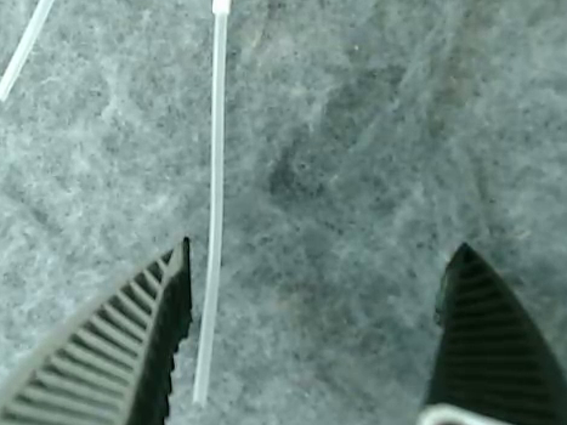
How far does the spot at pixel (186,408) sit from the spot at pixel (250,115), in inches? 2.9 in
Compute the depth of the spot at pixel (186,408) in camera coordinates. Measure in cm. 13.4 cm
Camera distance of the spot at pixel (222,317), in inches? 5.2 in
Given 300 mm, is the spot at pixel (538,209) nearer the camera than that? Yep
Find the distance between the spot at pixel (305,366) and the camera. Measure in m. 0.131 m
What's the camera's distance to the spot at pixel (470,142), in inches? 5.0 in
